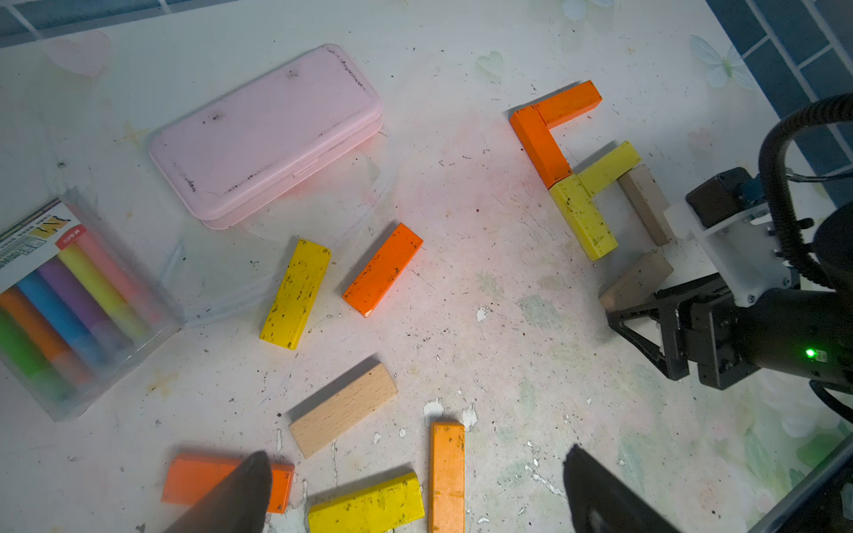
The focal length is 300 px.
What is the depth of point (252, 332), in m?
0.262
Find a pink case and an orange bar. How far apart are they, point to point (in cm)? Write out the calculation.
Pink case: at (247, 147), depth ≈ 26.1 cm
Orange bar: at (528, 125), depth ≈ 33.4 cm
Gap in the image plane ≈ 27.8 cm
Depth gap = 33.4 - 26.1 = 7.3 cm
Distance = √(gap in the image plane² + depth gap²) = √(27.8² + 7.3²) = 28.7 cm
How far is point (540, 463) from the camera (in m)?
0.281
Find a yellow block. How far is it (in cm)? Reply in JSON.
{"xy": [386, 506], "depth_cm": 24.2}
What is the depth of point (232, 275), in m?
0.268
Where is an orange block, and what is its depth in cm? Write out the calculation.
Pixel: (395, 254)
Edge pixels: (354, 307), (413, 232)
Apparent span = √((413 - 354)² + (307 - 232)²) = 95 px
Real span ≈ 8.6 cm
Depth = focal length × real span / apparent span = 300 × 8.6 / 95 = 27.2 cm
